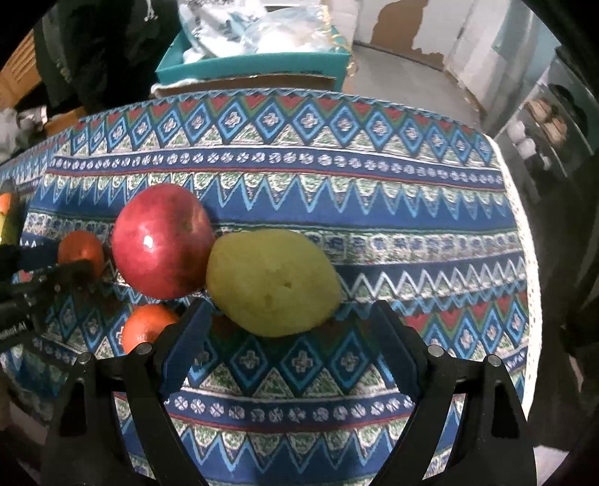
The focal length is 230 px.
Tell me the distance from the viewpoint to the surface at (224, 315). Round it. Maybe 16 cm.
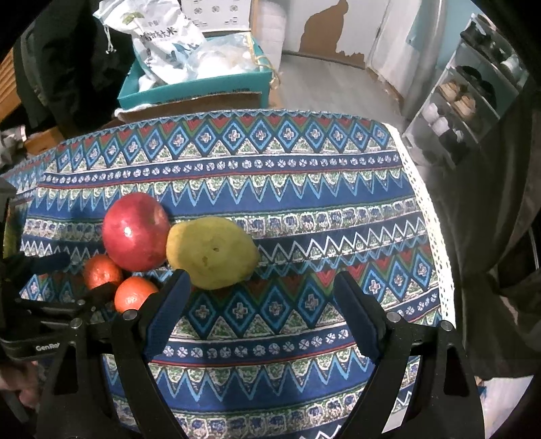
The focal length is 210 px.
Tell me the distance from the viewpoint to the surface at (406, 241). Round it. Maybe 21 cm.
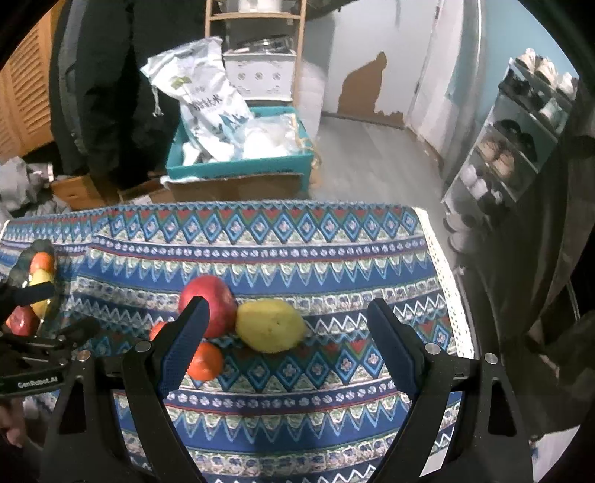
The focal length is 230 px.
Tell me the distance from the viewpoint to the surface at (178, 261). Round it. Maybe 31 cm.
